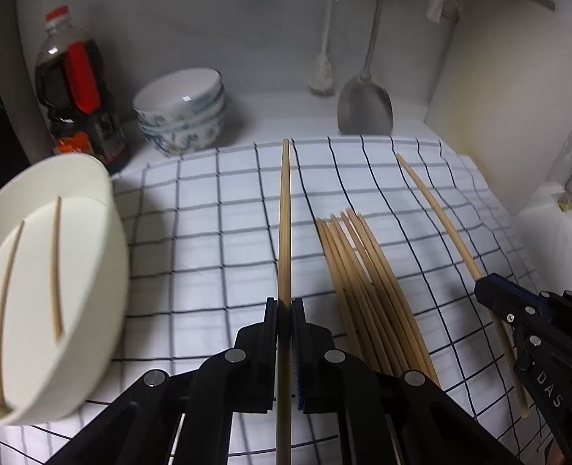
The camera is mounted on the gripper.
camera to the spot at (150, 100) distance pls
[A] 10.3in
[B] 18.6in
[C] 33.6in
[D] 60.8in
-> A
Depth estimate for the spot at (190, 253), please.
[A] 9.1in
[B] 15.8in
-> A
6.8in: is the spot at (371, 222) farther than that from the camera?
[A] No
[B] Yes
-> B
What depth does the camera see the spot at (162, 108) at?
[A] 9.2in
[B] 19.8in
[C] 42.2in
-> A
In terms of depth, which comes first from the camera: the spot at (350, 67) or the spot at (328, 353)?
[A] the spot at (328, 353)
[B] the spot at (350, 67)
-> A
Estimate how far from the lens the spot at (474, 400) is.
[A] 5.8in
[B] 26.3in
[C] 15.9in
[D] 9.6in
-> A
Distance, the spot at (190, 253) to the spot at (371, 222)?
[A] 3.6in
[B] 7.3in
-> B
